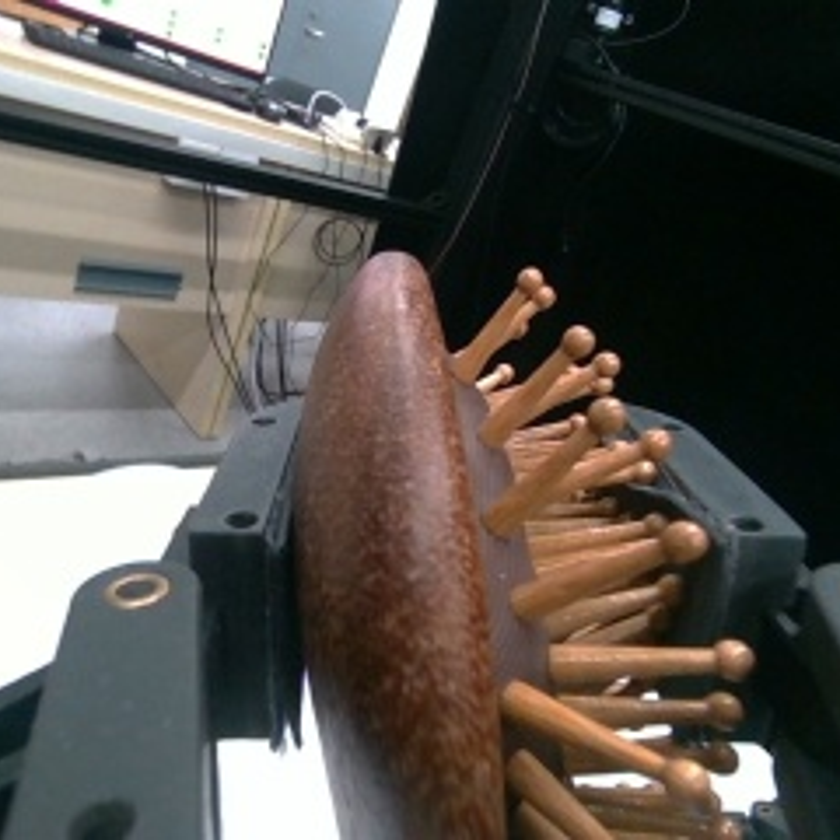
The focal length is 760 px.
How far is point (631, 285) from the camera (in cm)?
140.1
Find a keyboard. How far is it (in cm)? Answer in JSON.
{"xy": [236, 96], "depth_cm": 156.2}
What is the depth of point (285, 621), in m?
0.085
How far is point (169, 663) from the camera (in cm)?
6.5
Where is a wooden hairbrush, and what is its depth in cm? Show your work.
Location: (526, 698)
Opposite edges: (299, 547), (705, 542)
Apparent span = √((705 − 299)² + (547 − 542)²) = 406 px
Real span ≈ 4.3 cm
Depth = focal length × real span ÷ apparent span = 760 × 4.3 ÷ 406 = 8.0 cm
